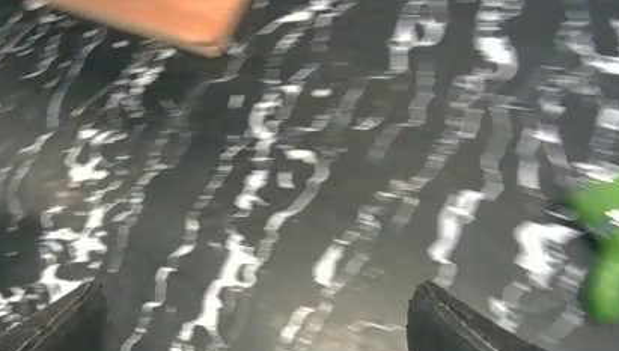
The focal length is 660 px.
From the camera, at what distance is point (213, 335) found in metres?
0.400

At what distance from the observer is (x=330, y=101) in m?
0.454

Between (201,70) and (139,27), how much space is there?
0.056 m

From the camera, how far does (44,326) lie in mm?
107

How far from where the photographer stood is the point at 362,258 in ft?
1.356

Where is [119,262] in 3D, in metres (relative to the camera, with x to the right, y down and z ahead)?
(-0.126, 0.058, 0.421)

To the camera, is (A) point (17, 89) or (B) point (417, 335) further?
(A) point (17, 89)

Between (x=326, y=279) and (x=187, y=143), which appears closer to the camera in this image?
(x=326, y=279)

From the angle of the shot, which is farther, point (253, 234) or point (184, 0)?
point (184, 0)

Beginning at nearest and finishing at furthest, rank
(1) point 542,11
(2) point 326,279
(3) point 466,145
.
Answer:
1. (2) point 326,279
2. (3) point 466,145
3. (1) point 542,11

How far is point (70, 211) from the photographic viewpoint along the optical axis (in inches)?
17.16

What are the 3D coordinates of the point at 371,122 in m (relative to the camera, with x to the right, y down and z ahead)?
(0.040, -0.035, 0.446)

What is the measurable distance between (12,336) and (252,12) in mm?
409

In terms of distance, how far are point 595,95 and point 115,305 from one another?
342mm

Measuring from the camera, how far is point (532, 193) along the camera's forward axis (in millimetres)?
422

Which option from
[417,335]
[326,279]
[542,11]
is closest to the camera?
[417,335]

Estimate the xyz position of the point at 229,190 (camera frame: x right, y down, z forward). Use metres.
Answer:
(-0.054, 0.010, 0.435)

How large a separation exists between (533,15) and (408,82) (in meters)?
0.100

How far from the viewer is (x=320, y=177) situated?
0.435 meters

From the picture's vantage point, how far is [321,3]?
19.00 inches

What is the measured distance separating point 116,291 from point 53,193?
8.6 centimetres

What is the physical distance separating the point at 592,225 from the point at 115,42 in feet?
1.139

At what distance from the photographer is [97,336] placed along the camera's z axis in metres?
0.134
